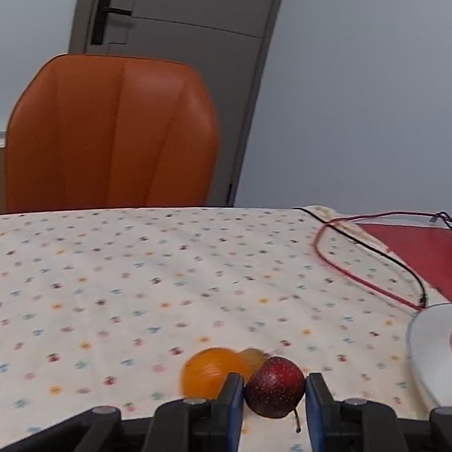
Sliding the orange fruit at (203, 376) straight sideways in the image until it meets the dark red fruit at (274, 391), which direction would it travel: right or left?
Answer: Right
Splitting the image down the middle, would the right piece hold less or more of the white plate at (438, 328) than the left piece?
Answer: More
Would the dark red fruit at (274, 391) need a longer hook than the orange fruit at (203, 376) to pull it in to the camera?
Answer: No
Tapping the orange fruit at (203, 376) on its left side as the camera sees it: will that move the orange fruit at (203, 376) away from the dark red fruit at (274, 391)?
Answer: No
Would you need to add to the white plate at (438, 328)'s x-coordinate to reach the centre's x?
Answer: No
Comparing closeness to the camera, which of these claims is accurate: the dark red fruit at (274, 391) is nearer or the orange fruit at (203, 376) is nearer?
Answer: The dark red fruit is nearer
